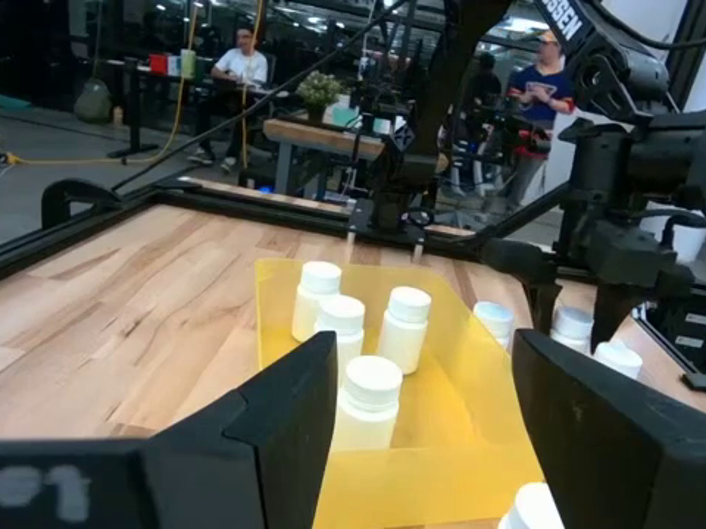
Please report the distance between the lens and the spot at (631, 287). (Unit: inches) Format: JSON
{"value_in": 16.6}
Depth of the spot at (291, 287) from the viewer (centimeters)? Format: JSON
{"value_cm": 45.4}
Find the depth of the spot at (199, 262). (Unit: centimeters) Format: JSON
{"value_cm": 58.1}
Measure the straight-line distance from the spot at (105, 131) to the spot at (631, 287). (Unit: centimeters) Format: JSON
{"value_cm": 487.6}
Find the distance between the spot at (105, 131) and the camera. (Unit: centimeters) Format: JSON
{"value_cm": 443.9}
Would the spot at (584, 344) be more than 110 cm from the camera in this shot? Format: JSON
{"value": false}
